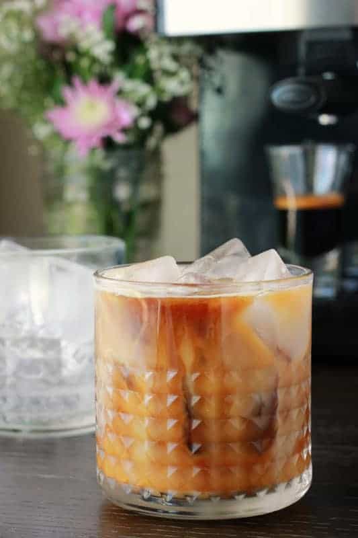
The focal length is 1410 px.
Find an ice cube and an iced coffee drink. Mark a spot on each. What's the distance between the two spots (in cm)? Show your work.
Ice cube: at (148, 271), depth ≈ 56.8 cm
Iced coffee drink: at (205, 385), depth ≈ 55.0 cm
Gap in the image plane ≈ 5.0 cm
Depth gap = 56.8 − 55.0 = 1.8 cm
Total distance = √(gap in the image plane² + depth gap²) = √(5.0² + 1.8²) = 5.3 cm
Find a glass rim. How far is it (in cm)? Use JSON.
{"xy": [206, 286], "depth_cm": 54.4}
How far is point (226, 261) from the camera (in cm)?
57.8
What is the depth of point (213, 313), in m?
0.546
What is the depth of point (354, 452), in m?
0.647
